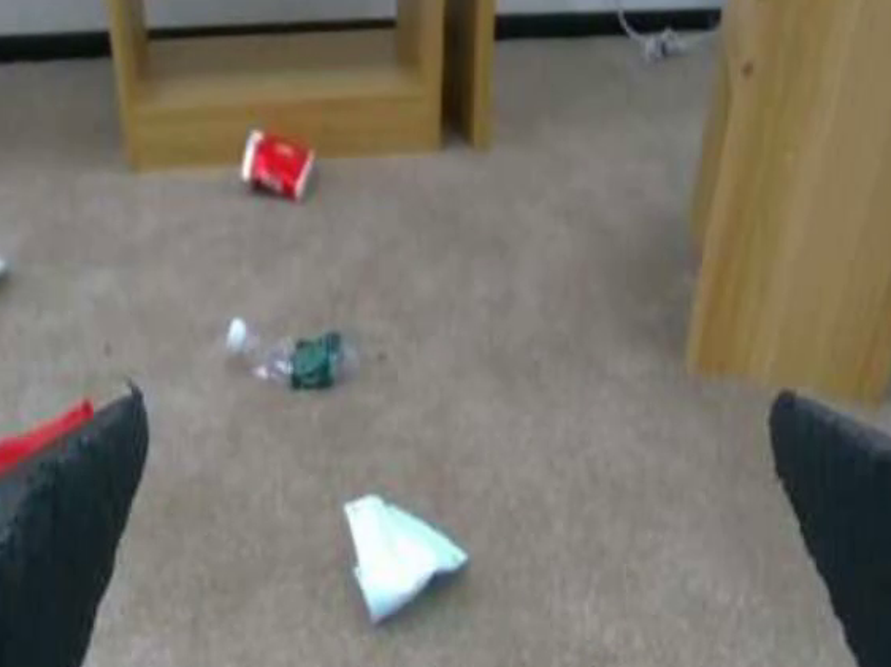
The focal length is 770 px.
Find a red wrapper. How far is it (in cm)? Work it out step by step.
Pixel: (279, 165)
Edge pixels: (244, 156), (310, 175)
Span in the image = √((310 - 244)² + (175 - 156)²) = 69 px
True span ≈ 11.6 cm
Distance from the camera = focal length × true span / span in the image = 770 × 11.6 / 69 = 129.4 cm
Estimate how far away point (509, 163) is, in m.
1.446
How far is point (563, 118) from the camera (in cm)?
163.1
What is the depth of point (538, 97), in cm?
172.9
